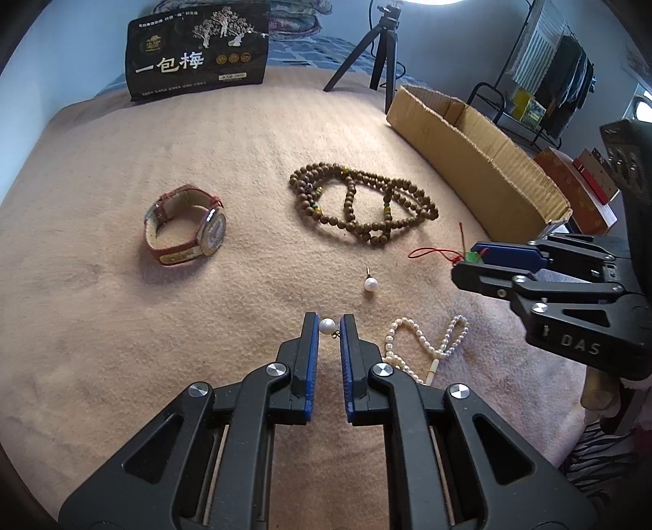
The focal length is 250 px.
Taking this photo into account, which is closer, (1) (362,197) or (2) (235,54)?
(1) (362,197)

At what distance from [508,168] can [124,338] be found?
0.49 m

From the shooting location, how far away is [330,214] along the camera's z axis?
19.2cm

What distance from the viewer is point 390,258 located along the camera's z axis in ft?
0.59

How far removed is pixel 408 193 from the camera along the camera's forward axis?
0.23 meters

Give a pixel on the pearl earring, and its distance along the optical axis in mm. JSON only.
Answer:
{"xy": [327, 325], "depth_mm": 140}

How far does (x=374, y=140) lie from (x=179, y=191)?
0.23m

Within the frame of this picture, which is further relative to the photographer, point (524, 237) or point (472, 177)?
point (472, 177)

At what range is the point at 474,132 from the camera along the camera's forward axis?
13.28 inches

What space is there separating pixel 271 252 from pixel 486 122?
15.83 inches

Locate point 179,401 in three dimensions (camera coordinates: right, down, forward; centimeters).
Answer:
(-4.3, 4.1, 5.4)

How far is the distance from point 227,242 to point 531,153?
2808 millimetres

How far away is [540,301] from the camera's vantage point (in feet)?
0.28

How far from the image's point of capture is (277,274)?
156 mm

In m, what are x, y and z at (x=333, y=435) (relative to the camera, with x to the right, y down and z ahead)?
(0.003, 0.095, 0.110)

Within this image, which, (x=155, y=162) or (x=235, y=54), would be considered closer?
(x=155, y=162)

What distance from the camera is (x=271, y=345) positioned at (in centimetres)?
13.1

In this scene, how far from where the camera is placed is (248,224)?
0.568 ft
